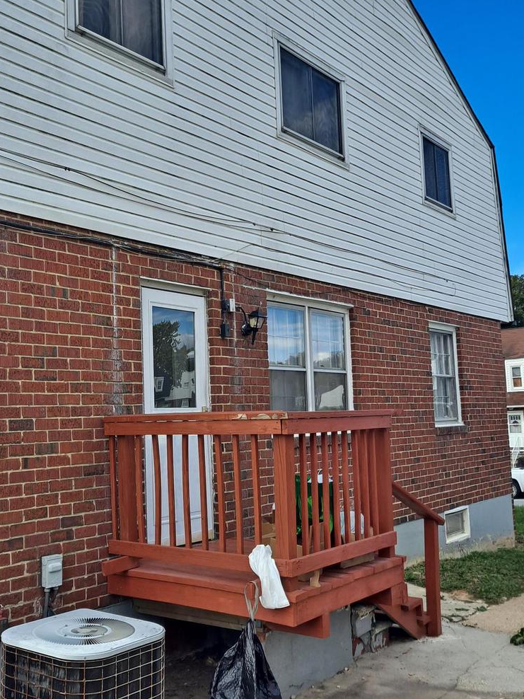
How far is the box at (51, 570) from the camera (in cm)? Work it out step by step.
Edge pixels: (51, 554), (51, 589)
Real size ~ 22.7 cm
Apparent size = 589 - 554 = 35 px
Focal length ~ 780 px
Distance = focal length * real size / apparent size = 780 * 22.7 / 35 = 505.9 cm
